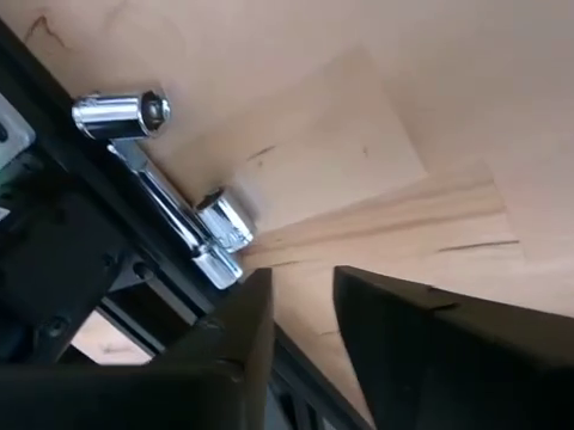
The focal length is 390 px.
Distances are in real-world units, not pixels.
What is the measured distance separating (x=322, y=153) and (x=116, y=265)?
85mm

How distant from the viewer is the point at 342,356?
0.645 ft

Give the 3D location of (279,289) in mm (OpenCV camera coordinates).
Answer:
(-4, 34, 175)

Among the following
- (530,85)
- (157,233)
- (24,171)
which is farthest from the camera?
(157,233)

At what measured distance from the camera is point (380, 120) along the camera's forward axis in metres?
0.112

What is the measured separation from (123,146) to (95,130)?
0.010 m

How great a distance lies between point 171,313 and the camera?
0.180 meters

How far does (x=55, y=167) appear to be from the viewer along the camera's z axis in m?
0.122

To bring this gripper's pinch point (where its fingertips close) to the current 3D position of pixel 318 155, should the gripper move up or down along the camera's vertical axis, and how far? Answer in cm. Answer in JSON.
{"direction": "up", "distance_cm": 3.9}

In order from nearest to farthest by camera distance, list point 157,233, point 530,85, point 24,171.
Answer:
point 530,85 → point 24,171 → point 157,233

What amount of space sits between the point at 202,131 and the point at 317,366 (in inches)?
5.62

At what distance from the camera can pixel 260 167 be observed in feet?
0.439

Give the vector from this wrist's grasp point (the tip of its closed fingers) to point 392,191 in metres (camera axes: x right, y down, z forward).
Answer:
(0.029, -0.028, 0.017)

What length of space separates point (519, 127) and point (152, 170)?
4.51 inches

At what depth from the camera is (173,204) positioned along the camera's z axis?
0.460 feet

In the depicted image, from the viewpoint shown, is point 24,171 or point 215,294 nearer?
point 24,171

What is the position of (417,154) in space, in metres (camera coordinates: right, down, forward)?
(0.038, -0.018, 0.116)

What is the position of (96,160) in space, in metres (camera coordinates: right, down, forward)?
(-0.066, -0.019, 0.131)

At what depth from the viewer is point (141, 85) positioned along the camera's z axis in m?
0.124

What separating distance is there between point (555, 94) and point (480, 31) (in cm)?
2.5

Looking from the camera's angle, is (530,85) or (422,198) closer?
(530,85)

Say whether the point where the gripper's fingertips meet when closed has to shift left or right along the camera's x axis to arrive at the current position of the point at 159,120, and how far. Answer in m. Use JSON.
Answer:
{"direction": "left", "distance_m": 0.046}

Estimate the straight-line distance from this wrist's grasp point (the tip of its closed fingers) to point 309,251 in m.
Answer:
0.045

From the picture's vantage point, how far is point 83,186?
12.5 cm

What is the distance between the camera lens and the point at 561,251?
0.410 ft

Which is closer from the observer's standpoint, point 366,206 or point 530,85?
point 530,85
